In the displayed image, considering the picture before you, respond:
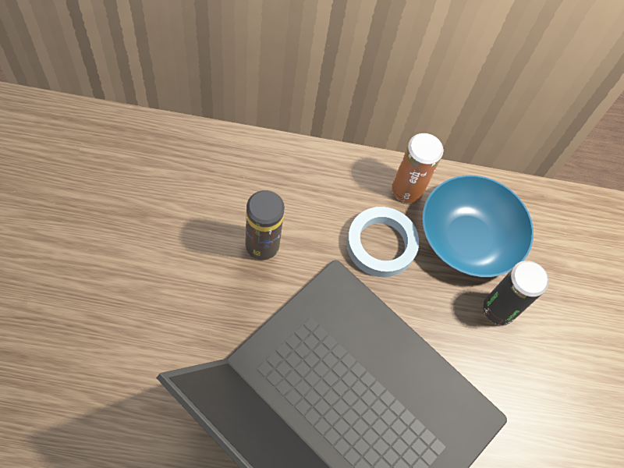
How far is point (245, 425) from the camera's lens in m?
0.87

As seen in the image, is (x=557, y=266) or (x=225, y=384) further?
(x=557, y=266)

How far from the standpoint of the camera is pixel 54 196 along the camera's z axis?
111.6 cm

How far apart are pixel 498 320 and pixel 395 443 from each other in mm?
246

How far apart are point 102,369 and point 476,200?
2.087ft

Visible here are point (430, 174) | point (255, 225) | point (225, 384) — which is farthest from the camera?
point (430, 174)

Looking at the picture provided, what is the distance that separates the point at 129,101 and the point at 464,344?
1.10 m

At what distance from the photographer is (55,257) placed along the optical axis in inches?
42.27

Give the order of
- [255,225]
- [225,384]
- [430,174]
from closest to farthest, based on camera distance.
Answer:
[225,384], [255,225], [430,174]

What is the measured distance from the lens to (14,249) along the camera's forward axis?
1.07 meters

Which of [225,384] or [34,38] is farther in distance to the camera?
[34,38]

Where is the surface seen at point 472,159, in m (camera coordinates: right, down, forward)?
(0.402, -0.187, 1.795)

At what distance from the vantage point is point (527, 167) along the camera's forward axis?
179.1cm

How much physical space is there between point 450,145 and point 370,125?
0.20m

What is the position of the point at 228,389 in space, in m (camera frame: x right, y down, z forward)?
(-0.108, 0.201, 0.925)

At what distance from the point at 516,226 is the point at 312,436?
0.46 m

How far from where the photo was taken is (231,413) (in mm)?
869

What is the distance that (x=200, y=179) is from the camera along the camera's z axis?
1154 millimetres

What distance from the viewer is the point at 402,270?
1106mm

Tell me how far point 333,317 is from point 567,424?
1.221 ft

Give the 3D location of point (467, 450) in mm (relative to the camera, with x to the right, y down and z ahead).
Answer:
(217, 302, 998)

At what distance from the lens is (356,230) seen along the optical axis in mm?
1114
